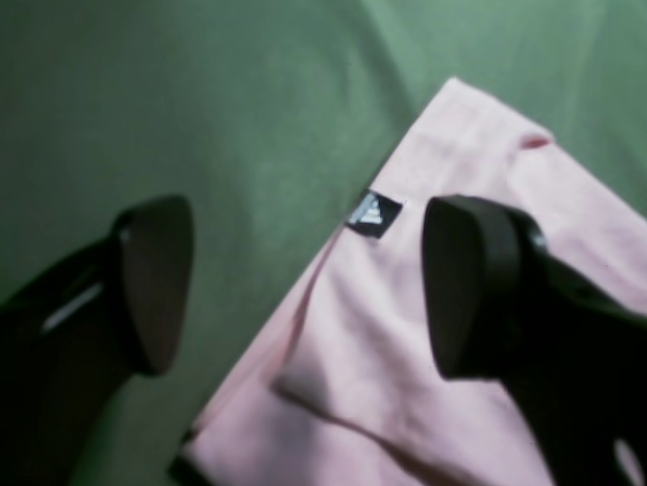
which one closer to camera, the t-shirt @ (368, 340) or the point at (217, 118)? Use a full sentence.
For the t-shirt @ (368, 340) versus the point at (217, 118), closer to the camera is the t-shirt @ (368, 340).
Locate the black label and estimate the distance from the camera (meters).
(374, 213), 0.17 m
Report the point-to-point distance between the point at (485, 105) and the point at (204, 258). Use a full sentence.
A string stretched from the point at (485, 105) to the point at (204, 258) would measure 0.15 m.
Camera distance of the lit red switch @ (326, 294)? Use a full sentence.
I can't find the lit red switch in this picture.
